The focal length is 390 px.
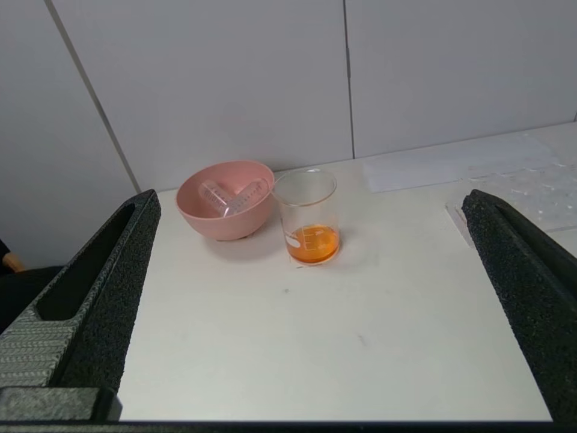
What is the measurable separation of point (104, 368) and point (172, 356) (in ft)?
1.325

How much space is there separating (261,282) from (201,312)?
86mm

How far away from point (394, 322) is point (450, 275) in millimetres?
99

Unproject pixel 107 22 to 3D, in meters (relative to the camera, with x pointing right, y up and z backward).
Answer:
(-0.255, 0.273, -0.535)

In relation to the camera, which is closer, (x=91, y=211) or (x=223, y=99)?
(x=223, y=99)

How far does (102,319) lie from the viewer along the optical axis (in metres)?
0.081

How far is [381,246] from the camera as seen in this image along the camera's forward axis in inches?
20.90

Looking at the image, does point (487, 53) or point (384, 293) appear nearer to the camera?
point (384, 293)

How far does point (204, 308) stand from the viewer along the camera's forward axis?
19.53 inches

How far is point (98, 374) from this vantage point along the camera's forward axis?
0.079m

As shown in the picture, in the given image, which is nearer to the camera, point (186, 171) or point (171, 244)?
point (171, 244)

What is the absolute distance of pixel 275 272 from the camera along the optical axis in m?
0.526

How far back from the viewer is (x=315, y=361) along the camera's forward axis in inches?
16.50

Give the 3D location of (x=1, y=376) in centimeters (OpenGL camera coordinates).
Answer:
(-4.7, -2.6, -6.2)

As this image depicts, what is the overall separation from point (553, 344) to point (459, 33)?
24.53 inches

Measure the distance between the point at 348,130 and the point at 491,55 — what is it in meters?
0.249

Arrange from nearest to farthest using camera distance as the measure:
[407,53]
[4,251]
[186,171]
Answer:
1. [407,53]
2. [186,171]
3. [4,251]

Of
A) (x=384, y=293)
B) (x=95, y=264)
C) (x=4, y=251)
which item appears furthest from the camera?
(x=4, y=251)

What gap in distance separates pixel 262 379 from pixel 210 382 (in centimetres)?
5.8

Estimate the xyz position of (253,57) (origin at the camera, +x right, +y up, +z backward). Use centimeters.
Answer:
(-5.3, 24.1, -58.5)

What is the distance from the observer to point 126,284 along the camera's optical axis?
0.308 feet

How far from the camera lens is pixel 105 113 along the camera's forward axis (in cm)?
62.0

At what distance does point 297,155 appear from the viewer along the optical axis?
70.1cm
